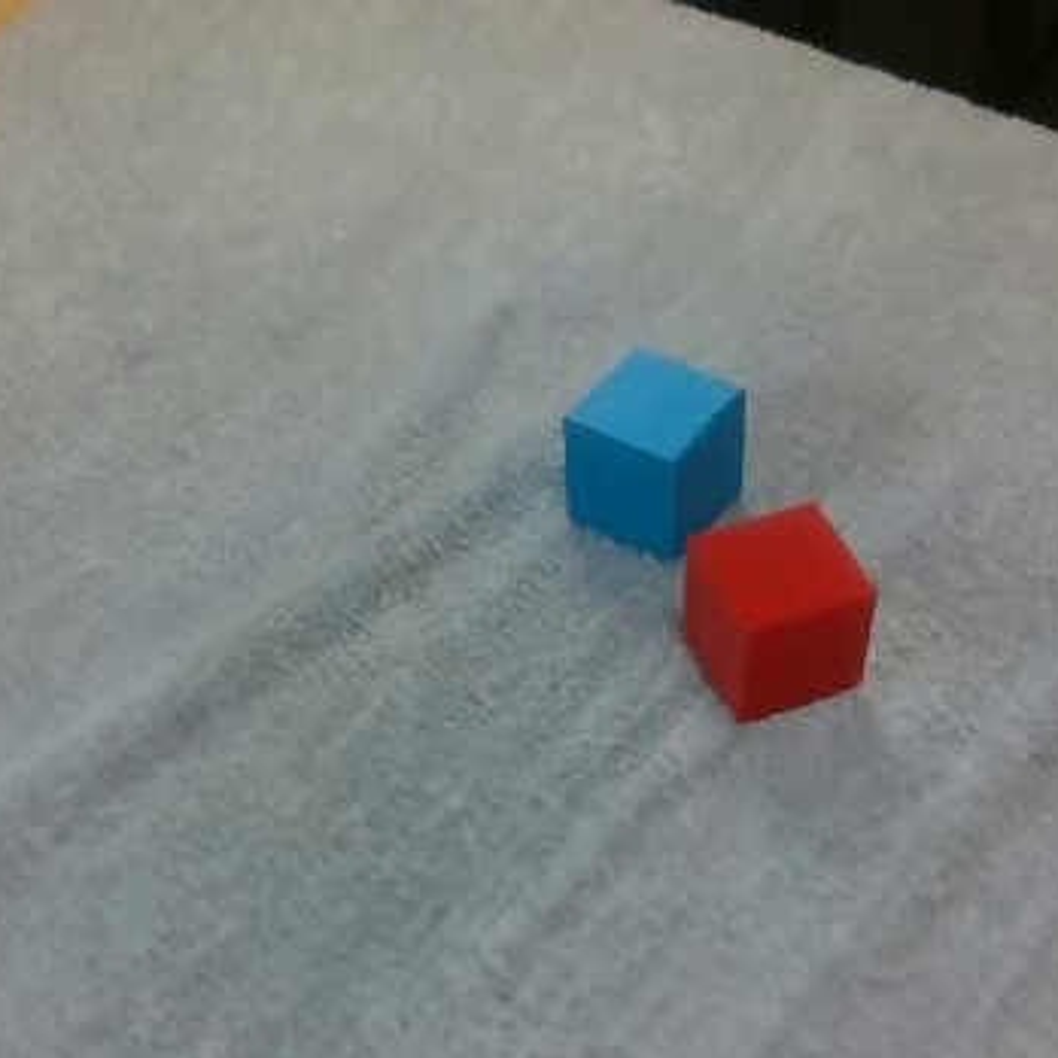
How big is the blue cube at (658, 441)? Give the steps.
Actual size ≈ 5.5 cm
Endpoints: (622, 543), (685, 366)
Size in pixels = √((685 - 622)² + (543 - 366)²) = 188 px
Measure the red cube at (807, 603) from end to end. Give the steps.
Actual size ≈ 5.5 cm
Endpoints: (687, 637), (874, 585)
Size in pixels = √((874 - 687)² + (637 - 585)²) = 194 px
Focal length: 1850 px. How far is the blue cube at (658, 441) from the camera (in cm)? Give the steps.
Distance from the camera = focal length × actual size / size in pixels = 1850 × 5.5 / 188 = 54.1 cm
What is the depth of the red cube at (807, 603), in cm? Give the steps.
Distance from the camera = focal length × actual size / size in pixels = 1850 × 5.5 / 194 = 52.4 cm
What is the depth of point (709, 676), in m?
0.511
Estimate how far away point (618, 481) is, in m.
0.536
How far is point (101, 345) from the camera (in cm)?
62.4
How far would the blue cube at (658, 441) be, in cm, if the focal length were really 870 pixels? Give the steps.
Distance from the camera = focal length × actual size / size in pixels = 870 × 5.5 / 188 = 25.5 cm
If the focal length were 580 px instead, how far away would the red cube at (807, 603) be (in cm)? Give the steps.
Distance from the camera = focal length × actual size / size in pixels = 580 × 5.5 / 194 = 16.4 cm
